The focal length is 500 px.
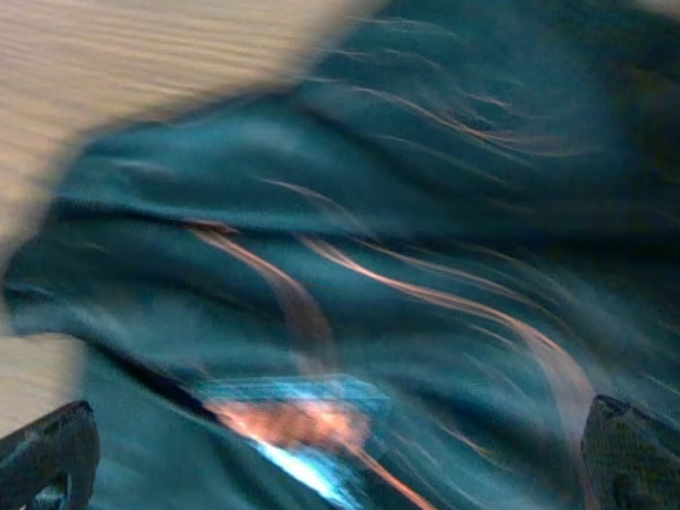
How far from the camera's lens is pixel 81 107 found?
0.277 meters

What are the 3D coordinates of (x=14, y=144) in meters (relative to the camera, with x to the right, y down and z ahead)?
(-0.186, -0.063, 0.280)

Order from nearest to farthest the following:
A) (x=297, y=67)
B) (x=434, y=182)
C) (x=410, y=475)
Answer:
(x=410, y=475) < (x=434, y=182) < (x=297, y=67)

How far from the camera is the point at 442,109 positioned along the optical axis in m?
0.240

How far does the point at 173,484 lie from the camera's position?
23.0cm

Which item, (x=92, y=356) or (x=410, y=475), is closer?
(x=410, y=475)

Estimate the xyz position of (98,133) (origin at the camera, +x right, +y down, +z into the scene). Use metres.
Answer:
(-0.133, -0.067, 0.272)

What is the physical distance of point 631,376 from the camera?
0.675 ft

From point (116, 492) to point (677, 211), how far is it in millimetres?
286

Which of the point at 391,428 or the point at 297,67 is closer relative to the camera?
the point at 391,428

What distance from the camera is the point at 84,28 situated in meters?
0.286

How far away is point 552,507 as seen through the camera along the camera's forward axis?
0.663ft

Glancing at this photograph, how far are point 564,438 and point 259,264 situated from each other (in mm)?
156

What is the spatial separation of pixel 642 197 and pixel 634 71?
60 mm

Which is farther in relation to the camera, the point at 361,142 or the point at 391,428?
the point at 361,142

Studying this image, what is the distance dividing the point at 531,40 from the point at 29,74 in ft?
0.912

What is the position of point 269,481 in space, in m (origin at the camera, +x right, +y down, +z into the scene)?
(-0.032, 0.103, 0.223)

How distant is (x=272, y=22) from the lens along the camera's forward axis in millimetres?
265

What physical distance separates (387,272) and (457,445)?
81 mm

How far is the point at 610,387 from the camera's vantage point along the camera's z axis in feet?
0.678

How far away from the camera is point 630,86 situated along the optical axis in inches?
8.92

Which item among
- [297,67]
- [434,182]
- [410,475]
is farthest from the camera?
[297,67]

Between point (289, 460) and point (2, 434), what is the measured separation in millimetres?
153
